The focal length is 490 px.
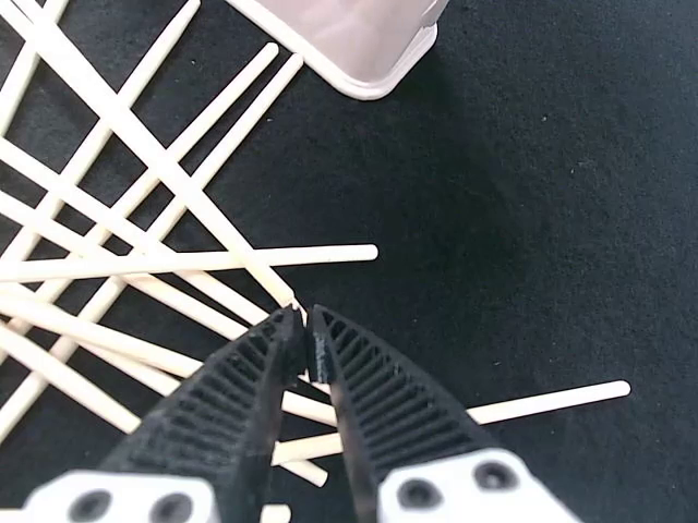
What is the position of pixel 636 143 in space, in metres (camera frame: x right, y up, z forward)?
(0.147, 0.056, 0.249)

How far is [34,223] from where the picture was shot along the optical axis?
0.16 meters

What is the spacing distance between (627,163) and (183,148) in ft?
0.68

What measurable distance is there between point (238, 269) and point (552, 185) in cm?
14.6

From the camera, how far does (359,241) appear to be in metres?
0.19

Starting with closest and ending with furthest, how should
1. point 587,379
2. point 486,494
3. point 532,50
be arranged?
point 486,494 < point 587,379 < point 532,50

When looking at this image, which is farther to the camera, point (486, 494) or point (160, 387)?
point (160, 387)

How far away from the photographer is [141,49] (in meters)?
0.19

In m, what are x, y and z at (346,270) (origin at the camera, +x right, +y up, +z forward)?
(0.001, -0.006, 0.184)

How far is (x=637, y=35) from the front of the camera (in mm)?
279

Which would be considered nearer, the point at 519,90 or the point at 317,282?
the point at 317,282

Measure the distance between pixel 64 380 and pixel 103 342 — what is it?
0.01 metres

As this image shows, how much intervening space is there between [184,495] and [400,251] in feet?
0.44

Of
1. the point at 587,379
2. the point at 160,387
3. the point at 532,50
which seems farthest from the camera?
the point at 532,50

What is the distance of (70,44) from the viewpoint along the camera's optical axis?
0.18m

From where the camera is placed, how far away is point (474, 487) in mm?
75

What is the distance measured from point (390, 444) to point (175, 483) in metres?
0.04

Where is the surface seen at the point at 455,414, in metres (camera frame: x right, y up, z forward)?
(0.021, -0.030, 0.094)

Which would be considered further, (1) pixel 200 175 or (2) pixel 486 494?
(1) pixel 200 175

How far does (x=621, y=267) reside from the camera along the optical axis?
0.721 feet

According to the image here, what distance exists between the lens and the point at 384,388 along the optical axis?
10.3 centimetres

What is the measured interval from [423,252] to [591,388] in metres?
0.09

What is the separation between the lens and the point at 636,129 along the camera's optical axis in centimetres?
25.2
